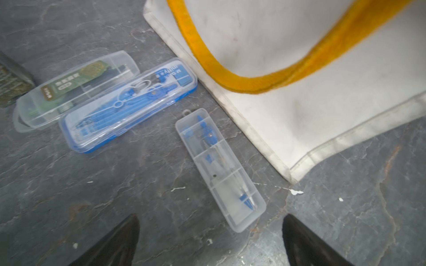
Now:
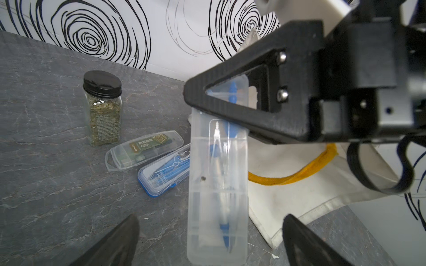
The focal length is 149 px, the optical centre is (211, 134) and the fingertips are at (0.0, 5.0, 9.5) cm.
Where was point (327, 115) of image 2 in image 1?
out of view
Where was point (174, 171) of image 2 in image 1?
[116, 115]
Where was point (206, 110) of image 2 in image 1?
out of view
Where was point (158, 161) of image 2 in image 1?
[87, 104]
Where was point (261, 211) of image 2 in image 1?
[274, 133]
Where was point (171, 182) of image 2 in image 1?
[111, 129]
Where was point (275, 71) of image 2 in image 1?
out of view
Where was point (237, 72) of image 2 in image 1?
out of view
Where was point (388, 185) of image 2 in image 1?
out of view
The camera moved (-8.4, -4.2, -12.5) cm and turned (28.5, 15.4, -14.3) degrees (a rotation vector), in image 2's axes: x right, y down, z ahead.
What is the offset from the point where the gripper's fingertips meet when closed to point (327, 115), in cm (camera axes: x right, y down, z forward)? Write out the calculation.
In image 1: out of view, so can't triangulate
Estimated depth ≈ 7.6 cm
Right of the camera = (x - centre x) · depth / focal length = (327 - 211) · 7.6 / 149 = 5.9 cm
Down from the camera = (y - centre y) · depth / focal length = (115 - 134) · 7.6 / 149 = -1.0 cm
Offset = (right, down, depth) - fingertips = (5.9, -1.0, 7.6) - (0.0, 5.0, 9.5) = (5.9, -6.0, -1.9) cm
Would the fingertips close on that exact spot? no
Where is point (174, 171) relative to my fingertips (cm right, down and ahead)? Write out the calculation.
In image 1: (116, 115)
Lens distortion: small
With the camera's turn undone = (116, 115) rotated by (-28.5, -15.4, 14.3) degrees = (43, 160)
Parallax in x = 43 - 174 = -131 px
Pixels from centre = 43 - 211 = -168 px
Depth = (focal length · move right - pixels from centre · move ahead) / parallax = (149 · (-8.4) - (-168) · (-12.5)) / (-131) = (-1251.6 - 2100) / (-131) = -3351.6 / (-131) = 25.6 cm
Right of the camera ≈ -6.3 cm
Down from the camera ≈ 6.0 cm
Offset = (right, down, depth) - fingertips = (-6.3, 6.0, 25.6) - (0.0, 5.0, 9.5) = (-6.3, 1.0, 16.1) cm
Would the fingertips close on that exact spot? no
